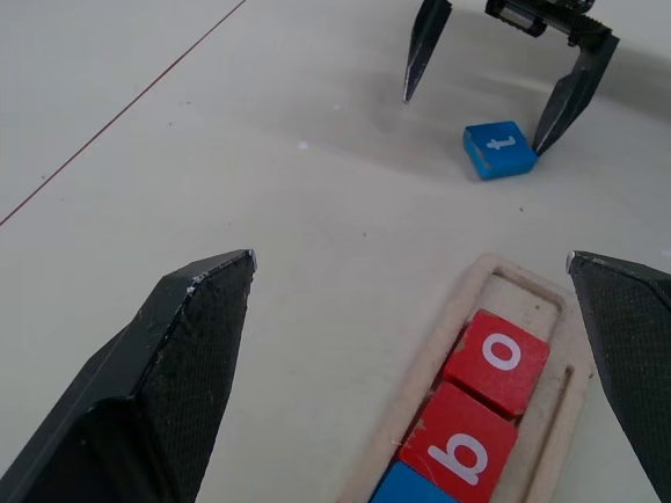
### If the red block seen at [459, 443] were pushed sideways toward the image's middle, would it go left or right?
left

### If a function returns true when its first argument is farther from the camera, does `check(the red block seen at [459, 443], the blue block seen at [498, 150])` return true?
no

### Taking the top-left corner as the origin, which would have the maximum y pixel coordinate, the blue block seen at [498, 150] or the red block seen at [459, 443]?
the red block

